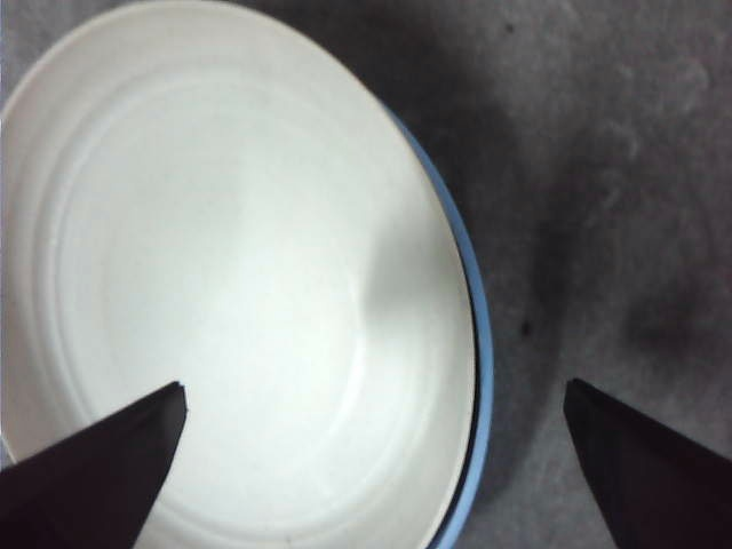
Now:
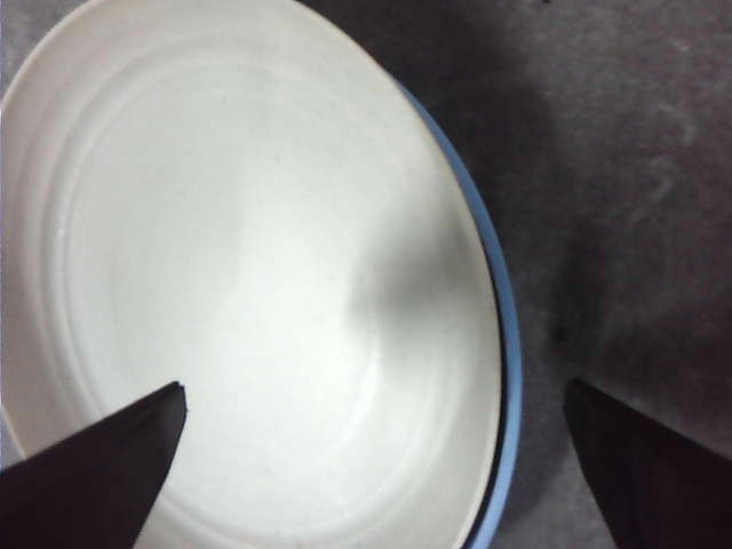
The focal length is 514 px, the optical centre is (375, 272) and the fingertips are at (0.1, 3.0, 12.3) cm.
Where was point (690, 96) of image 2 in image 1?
[634, 115]
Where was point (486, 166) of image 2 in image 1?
[459, 177]
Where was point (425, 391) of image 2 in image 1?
[407, 383]
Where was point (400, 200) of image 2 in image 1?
[382, 208]
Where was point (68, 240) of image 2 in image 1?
[60, 249]
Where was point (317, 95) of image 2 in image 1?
[306, 111]
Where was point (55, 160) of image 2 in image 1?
[50, 170]
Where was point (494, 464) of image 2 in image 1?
[469, 449]
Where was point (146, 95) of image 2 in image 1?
[143, 111]
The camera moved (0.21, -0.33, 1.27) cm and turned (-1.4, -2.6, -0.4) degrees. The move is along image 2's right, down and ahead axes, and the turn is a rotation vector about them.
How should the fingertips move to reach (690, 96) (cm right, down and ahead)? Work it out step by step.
Match in image 1: (634, 115)
Lens distortion: small
With the camera's turn undone = (634, 115) rotated by (1.4, 2.6, 0.4) degrees = (667, 99)
Parallax in x = 667 - 690 = -23 px
Pixels from centre = 667 - 375 = 292 px
Depth = (focal length × move right - pixels from centre × move ahead) / parallax = (514 × 0.21 - 292 × 1.27) / (-23) = (107.94 - 370.84) / (-23) = -262.9 / (-23) = 11.4 cm
Right of the camera = (x - centre x) × depth / focal length = (690 - 375) × 11.4 / 514 = 7.0 cm
Down from the camera = (y - centre y) × depth / focal length = (96 - 272) × 11.4 / 514 = -3.9 cm
From the fingertips = (right, down, depth) - fingertips = (7.0, -3.9, 11.4) - (0.1, 3.0, 12.3) = (6.9, -6.9, -0.9) cm
Between the fingers? no
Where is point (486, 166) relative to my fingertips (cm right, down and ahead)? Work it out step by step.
Match in image 1: (459, 177)
Lens distortion: small
With the camera's turn undone = (459, 177) rotated by (1.4, 2.6, 0.4) degrees = (484, 164)
Parallax in x = 484 - 486 = -2 px, too small to triangulate
Depth ≈ 14.4 cm
Right of the camera = (x - centre x) × depth / focal length = (486 - 375) × 14.4 / 514 = 3.1 cm
Down from the camera = (y - centre y) × depth / focal length = (166 - 272) × 14.4 / 514 = -3.0 cm
From the fingertips = (right, down, depth) - fingertips = (3.1, -3.0, 14.4) - (0.1, 3.0, 12.3) = (3.0, -6.0, 2.1) cm
Between the fingers? no
